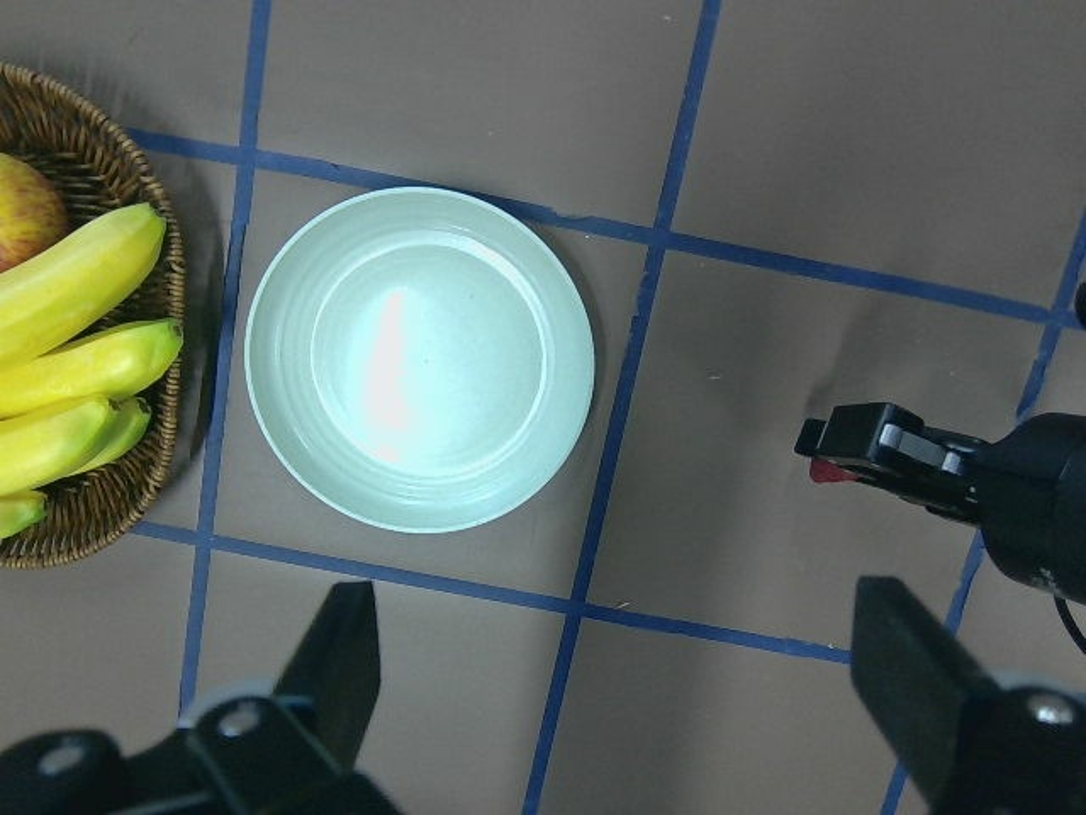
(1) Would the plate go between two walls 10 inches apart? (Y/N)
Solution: Y.
